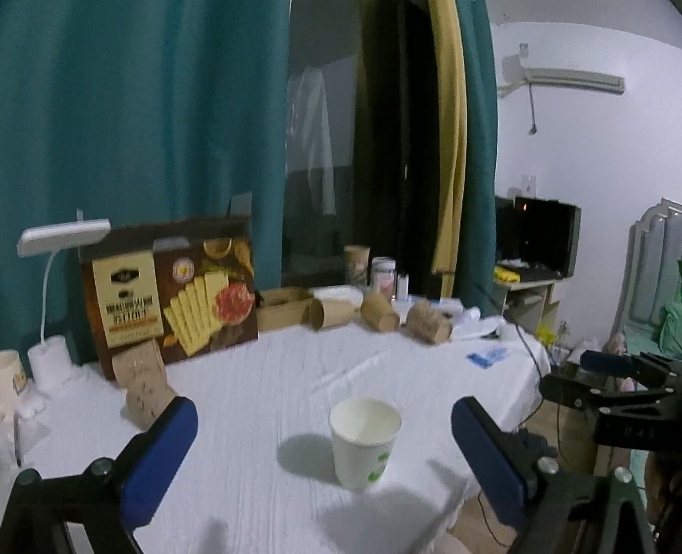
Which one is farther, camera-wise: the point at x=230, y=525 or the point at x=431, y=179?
the point at x=431, y=179
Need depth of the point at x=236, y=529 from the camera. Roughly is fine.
about 21 cm
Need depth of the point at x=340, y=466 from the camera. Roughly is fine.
about 28 cm
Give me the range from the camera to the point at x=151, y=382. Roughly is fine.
about 34 cm
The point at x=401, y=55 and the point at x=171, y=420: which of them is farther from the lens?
the point at x=401, y=55
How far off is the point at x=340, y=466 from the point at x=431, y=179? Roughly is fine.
about 123 cm
